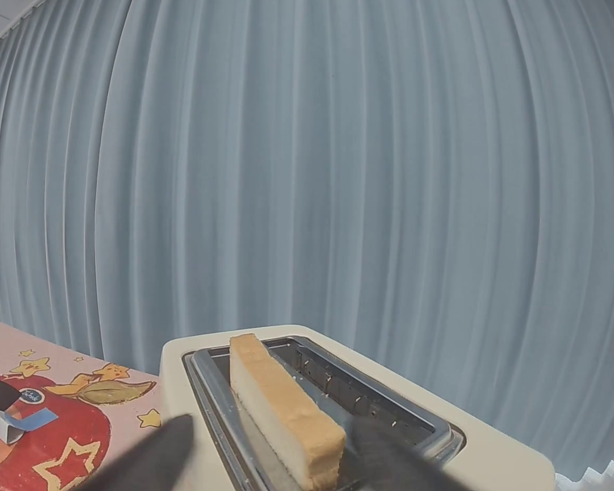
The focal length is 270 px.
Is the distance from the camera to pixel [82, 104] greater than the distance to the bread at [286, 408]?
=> yes
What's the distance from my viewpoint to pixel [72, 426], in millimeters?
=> 217 mm
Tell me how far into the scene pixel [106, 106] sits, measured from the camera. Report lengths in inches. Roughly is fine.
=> 36 in
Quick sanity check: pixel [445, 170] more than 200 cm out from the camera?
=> no
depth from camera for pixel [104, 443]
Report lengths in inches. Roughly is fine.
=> 8 in
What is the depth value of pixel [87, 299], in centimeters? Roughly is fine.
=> 95 cm
